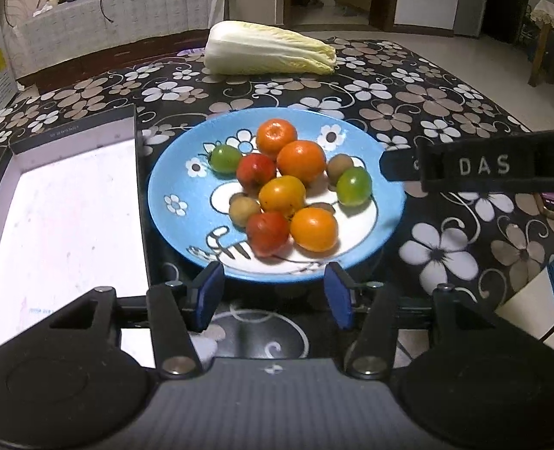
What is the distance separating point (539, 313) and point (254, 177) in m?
0.27

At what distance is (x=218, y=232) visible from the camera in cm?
25.0

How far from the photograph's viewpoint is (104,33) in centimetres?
132.3

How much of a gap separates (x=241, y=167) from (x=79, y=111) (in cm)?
32.8

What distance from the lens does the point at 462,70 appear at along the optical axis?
1829 millimetres

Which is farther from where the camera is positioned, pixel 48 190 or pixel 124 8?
pixel 124 8

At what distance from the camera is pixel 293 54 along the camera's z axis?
432 mm

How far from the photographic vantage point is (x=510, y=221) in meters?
0.26

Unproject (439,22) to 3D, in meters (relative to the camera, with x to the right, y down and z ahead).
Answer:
(1.572, -1.889, 2.329)

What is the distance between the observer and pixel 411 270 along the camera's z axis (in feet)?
0.76

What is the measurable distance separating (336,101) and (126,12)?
1.55 meters

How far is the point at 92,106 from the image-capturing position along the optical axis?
40.8 cm

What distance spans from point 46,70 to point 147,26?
26.14 inches

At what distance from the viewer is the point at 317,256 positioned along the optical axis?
0.23m

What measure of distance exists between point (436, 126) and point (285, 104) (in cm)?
20.7

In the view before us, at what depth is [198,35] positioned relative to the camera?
153.4cm

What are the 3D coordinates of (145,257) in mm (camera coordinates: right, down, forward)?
(-80, 21, 184)

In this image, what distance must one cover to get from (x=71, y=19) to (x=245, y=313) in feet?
6.00

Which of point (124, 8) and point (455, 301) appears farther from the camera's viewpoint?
point (124, 8)

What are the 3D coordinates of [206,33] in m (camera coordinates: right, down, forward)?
(-0.398, -1.062, 1.539)

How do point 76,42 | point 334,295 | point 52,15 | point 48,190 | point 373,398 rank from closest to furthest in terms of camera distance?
point 373,398, point 334,295, point 48,190, point 52,15, point 76,42

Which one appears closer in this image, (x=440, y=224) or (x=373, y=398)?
(x=373, y=398)

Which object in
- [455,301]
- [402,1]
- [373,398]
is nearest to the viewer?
[373,398]
